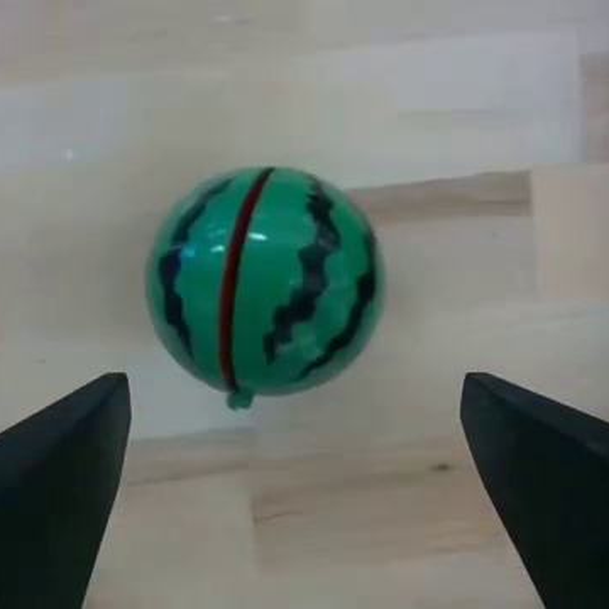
Input: In this image, is the green striped toy watermelon seen at (264,269) narrower than 3 cm? (Y/N)
Output: N
Input: How far does the green striped toy watermelon seen at (264,269) lie from the point of view of this shot? Roughly is fine. Reply in plain English.
Output: Around 12 cm.
